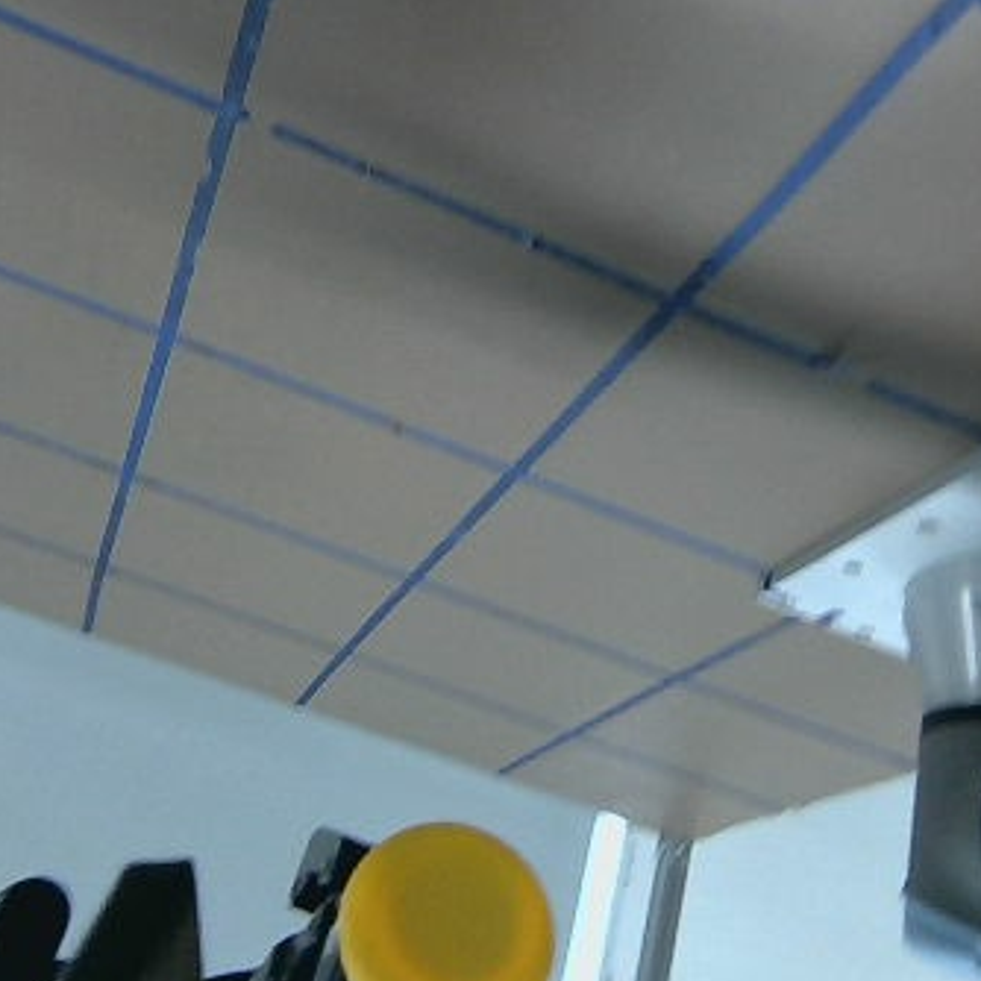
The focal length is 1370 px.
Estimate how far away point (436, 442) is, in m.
0.888
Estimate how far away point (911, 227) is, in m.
0.603
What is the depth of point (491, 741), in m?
1.414
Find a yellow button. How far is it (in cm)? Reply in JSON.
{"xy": [444, 923], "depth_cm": 30.0}
